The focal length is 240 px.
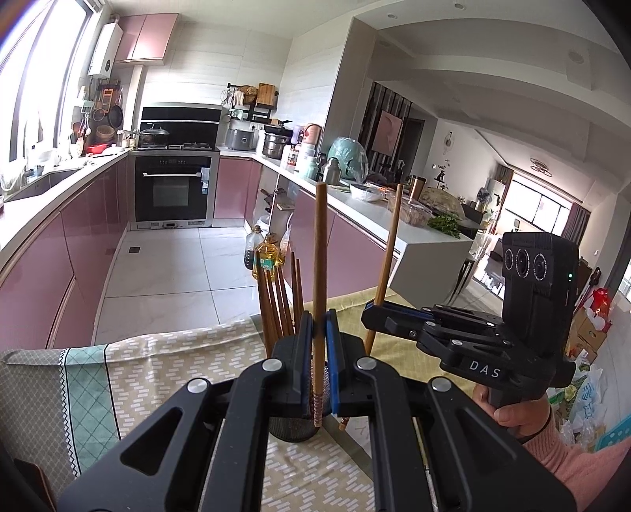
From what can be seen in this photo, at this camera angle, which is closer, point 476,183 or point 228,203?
point 228,203

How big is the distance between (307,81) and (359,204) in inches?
62.03

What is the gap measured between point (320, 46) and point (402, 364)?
2.440m

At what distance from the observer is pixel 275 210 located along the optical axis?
1.811 m

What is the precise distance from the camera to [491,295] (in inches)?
123.33

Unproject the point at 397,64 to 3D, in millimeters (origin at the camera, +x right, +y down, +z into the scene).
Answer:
(976, -2320, 2142)

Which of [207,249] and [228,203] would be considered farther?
[228,203]

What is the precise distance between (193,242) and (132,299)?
888mm

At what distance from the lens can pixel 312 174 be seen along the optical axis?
1.468m

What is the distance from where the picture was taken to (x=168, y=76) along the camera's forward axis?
1.662 metres

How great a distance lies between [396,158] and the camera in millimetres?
3817

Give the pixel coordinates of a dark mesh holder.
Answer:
(292, 427)

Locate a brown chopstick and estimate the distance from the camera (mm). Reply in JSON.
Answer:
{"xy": [320, 256], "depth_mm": 110}

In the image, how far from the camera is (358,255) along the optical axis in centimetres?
99.0

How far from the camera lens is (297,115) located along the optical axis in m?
2.011

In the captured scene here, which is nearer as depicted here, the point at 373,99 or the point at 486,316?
the point at 486,316

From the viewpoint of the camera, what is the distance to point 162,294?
133.8 cm

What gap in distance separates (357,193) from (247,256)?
1038mm

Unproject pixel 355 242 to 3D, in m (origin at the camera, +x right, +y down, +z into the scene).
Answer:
(0.159, -0.055, 1.001)
